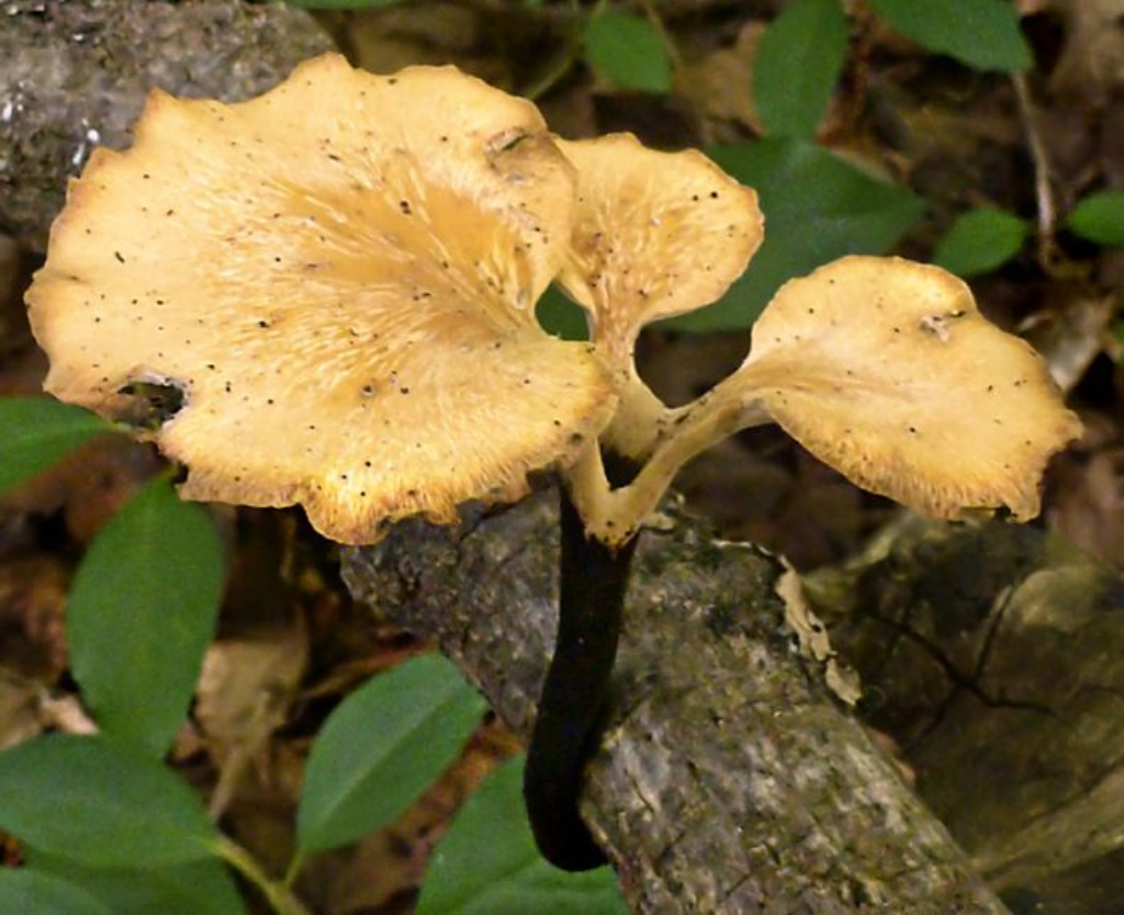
The image puts the tree log located at (x=686, y=721) at a depth of 25.5 centimeters.
Taking depth into account, the mushroom located at (x=331, y=296) and the green leaf located at (x=146, y=617) are 10.6 centimeters apart.
Looking at the green leaf located at (x=146, y=617) and the mushroom located at (x=331, y=296), the camera sits closer to the mushroom.
